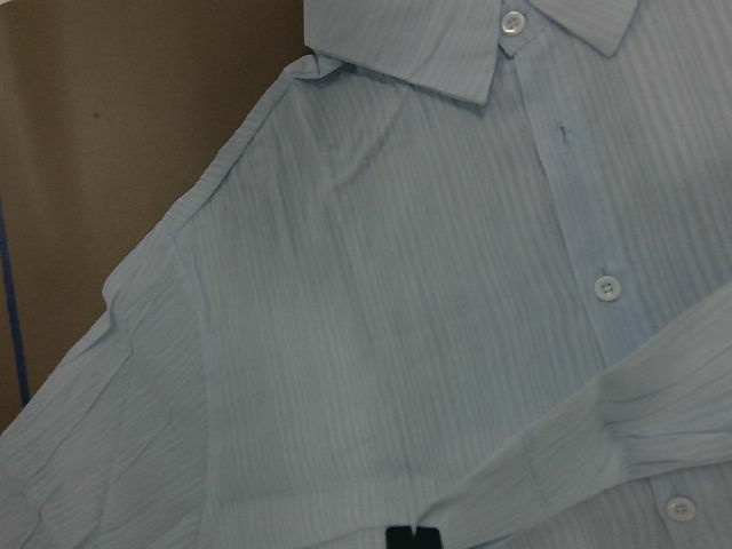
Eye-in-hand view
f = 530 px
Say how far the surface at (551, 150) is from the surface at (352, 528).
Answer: The distance is about 23.4 centimeters.
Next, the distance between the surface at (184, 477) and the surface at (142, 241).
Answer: The distance is about 16.4 centimeters.
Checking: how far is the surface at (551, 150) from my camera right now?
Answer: Its depth is about 27.3 centimeters.
